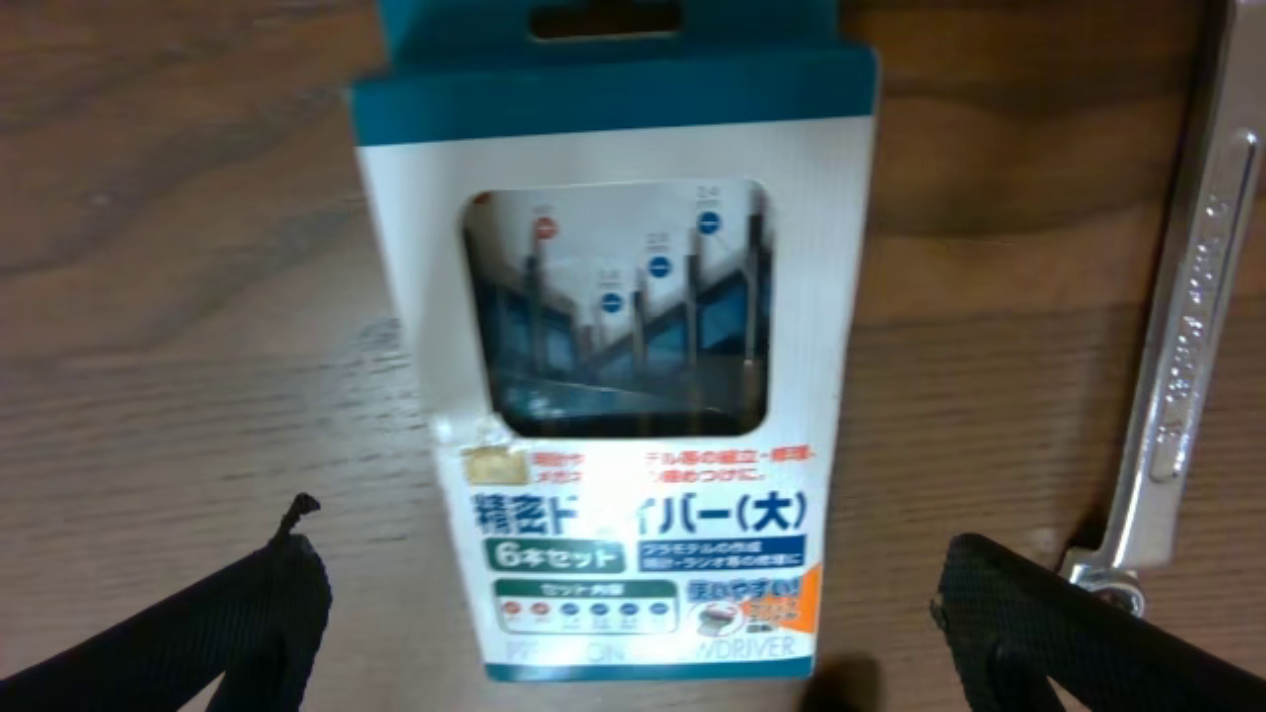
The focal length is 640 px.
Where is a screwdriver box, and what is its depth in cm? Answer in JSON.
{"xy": [618, 178], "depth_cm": 9.4}
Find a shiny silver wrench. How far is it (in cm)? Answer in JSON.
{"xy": [1215, 188], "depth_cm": 11.0}
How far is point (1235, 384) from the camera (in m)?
0.132
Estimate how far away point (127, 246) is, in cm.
12.6
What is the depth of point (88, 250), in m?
0.126
